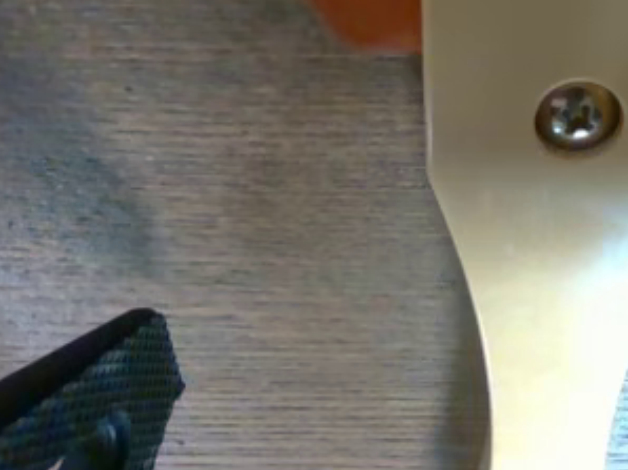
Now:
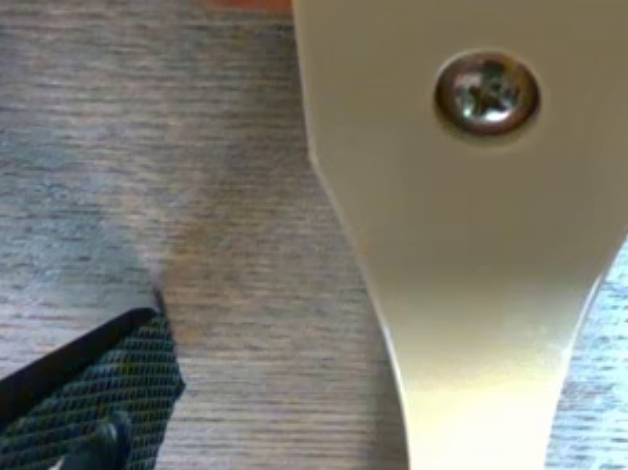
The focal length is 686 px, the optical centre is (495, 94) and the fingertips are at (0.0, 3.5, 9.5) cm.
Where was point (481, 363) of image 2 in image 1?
[558, 351]
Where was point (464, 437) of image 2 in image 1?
[539, 422]
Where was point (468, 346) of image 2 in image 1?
[548, 336]
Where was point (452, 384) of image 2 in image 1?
[531, 371]
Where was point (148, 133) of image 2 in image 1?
[262, 151]
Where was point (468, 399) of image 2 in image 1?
[545, 384]
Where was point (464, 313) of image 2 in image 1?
[546, 307]
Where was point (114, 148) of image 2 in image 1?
[230, 164]
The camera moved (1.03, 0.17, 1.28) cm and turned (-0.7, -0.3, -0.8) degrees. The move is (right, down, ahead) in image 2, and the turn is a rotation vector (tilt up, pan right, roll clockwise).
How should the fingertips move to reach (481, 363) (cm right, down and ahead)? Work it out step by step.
Match in image 1: (558, 351)
Lens distortion: small
Corrected for the turn = (558, 351) rotated by (0.7, 0.3, 0.8) degrees = (558, 342)
Shift in x = 558 − 481 = 77 px
Pixels from centre = 558 − 495 = 63 px
Depth = (focal length × move right − pixels from centre × move ahead) ÷ shift = (686 × 1.03 − 63 × 1.28) ÷ 77 = (706.58 − 80.64) ÷ 77 = 625.94 ÷ 77 = 8.1 cm
Right of the camera = (x − centre x) × depth ÷ focal length = (481 − 495) × 8.1 ÷ 686 = -0.2 cm
Down from the camera = (y − centre y) × depth ÷ focal length = (363 − 94) × 8.1 ÷ 686 = 3.2 cm
From the fingertips = (right, down, depth) − fingertips = (-0.2, 3.2, 8.1) − (0.0, 3.5, 9.5) = (-0.2, -0.3, -1.4) cm
Is that point where the fingertips would close? yes
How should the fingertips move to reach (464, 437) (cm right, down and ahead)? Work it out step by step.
Match in image 1: (539, 422)
Lens distortion: small
Corrected for the turn = (539, 422) rotated by (0.7, 0.3, 0.8) degrees = (538, 412)
Shift in x = 538 − 464 = 74 px
Pixels from centre = 538 − 495 = 43 px
Depth = (focal length × move right − pixels from centre × move ahead) ÷ shift = (686 × 1.03 − 43 × 1.28) ÷ 74 = (706.58 − 55.04) ÷ 74 = 651.54 ÷ 74 = 8.8 cm
Right of the camera = (x − centre x) × depth ÷ focal length = (464 − 495) × 8.8 ÷ 686 = -0.4 cm
Down from the camera = (y − centre y) × depth ÷ focal length = (437 − 94) × 8.8 ÷ 686 = 4.4 cm
From the fingertips = (right, down, depth) − fingertips = (-0.4, 4.4, 8.8) − (0.0, 3.5, 9.5) = (-0.4, 0.9, -0.7) cm
Is that point where the fingertips would close? yes
